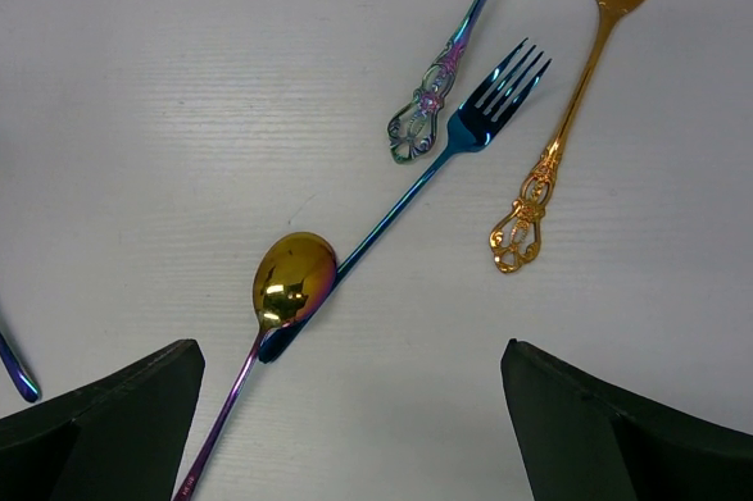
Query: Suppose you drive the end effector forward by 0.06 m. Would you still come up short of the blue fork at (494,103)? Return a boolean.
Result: True
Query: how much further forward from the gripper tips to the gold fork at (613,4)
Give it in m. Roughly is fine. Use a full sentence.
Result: In the pointing direction, the distance still to close between the jaws and the gold fork at (613,4) is 0.18 m.
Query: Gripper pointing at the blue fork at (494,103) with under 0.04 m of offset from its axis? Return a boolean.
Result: False
